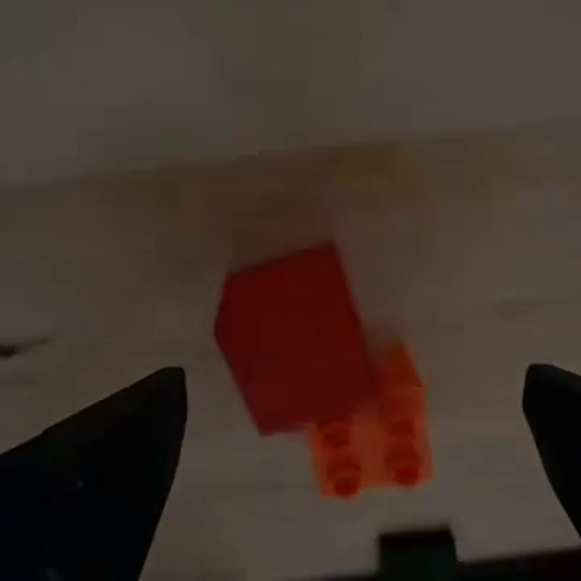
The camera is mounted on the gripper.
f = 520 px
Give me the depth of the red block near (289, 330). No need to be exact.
The camera is 5 in from the red block near (289, 330).
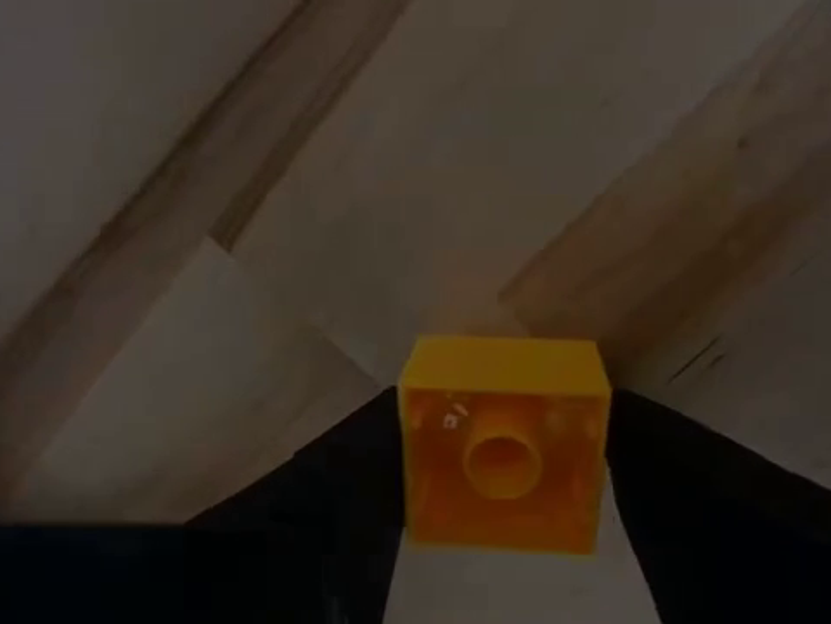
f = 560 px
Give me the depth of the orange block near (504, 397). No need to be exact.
The camera is 3 in from the orange block near (504, 397).
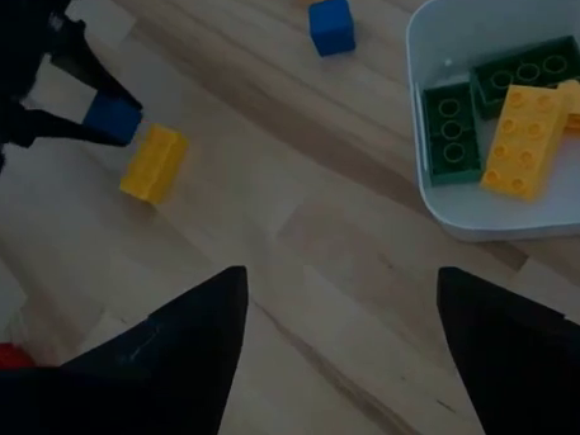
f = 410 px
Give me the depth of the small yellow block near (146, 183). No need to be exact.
The camera is 14 in from the small yellow block near (146, 183).
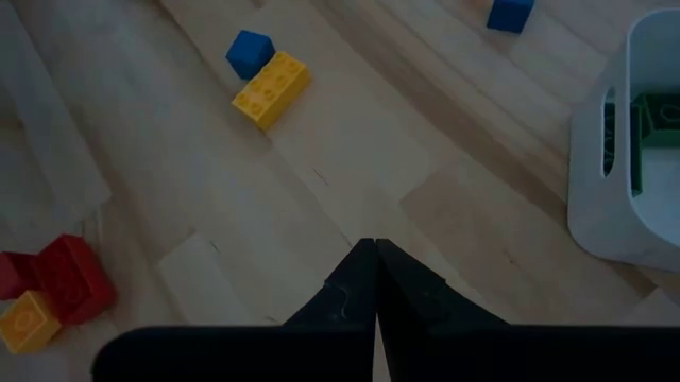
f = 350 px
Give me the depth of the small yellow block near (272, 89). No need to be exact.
The camera is 11 in from the small yellow block near (272, 89).
